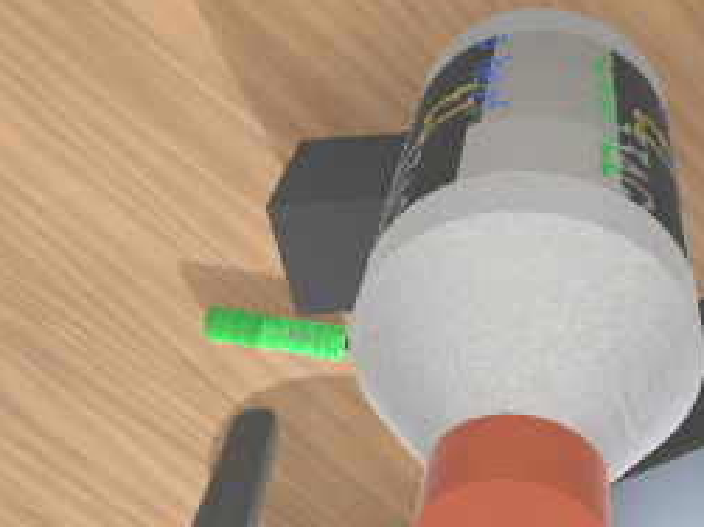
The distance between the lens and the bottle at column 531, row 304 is 15.7 centimetres.
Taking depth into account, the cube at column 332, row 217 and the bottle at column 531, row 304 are 9.7 centimetres apart.
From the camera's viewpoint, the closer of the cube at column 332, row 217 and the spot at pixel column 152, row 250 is the cube at column 332, row 217.
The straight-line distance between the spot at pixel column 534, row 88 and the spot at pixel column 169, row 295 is 16.1 centimetres.
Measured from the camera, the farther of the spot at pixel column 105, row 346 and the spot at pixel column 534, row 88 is the spot at pixel column 105, row 346.
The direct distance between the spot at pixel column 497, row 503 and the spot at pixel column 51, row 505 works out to 29.1 centimetres.
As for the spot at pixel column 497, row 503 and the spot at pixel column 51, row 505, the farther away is the spot at pixel column 51, row 505.
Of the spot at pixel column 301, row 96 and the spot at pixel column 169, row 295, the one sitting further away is the spot at pixel column 169, row 295.
